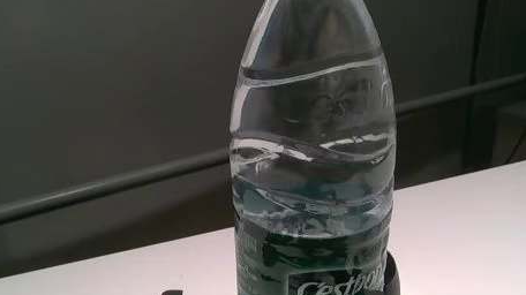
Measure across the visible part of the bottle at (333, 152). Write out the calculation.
Real size: about 5.7 cm
Edges: (231, 152), (395, 152)
Apparent size = 395 - 231 = 164 px
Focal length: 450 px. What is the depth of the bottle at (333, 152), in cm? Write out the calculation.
Depth = focal length * real size / apparent size = 450 * 5.7 / 164 = 15.6 cm
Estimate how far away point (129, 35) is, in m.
0.730
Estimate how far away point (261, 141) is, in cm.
15.1
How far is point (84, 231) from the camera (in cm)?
81.9
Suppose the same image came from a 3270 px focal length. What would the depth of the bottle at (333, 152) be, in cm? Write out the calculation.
Depth = focal length * real size / apparent size = 3270 * 5.7 / 164 = 113.7 cm
